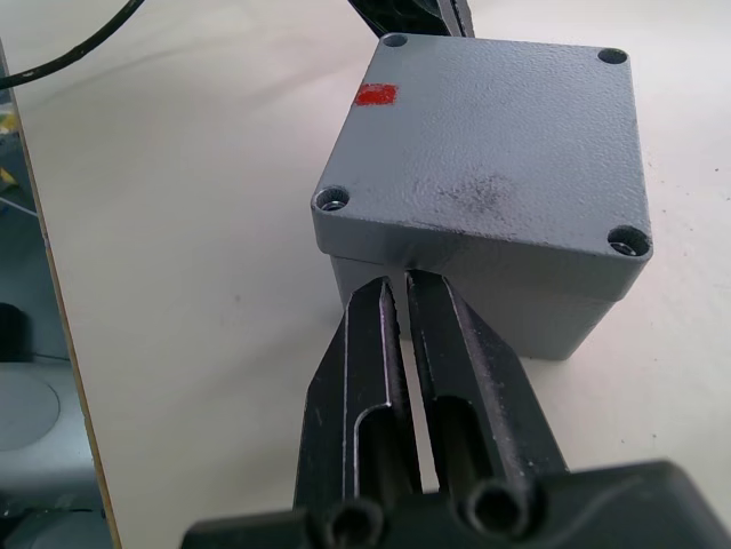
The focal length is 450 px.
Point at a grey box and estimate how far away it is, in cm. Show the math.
Pixel: (483, 168)
Opposite edges: (319, 185), (646, 208)
Size in pixels = √((646 − 319)² + (208 − 185)²) = 328 px
True size ≈ 7.0 cm
Depth = focal length × true size / size in pixels = 450 × 7.0 / 328 = 9.6 cm
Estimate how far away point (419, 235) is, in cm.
9.4
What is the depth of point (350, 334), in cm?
8.8
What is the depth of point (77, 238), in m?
0.16
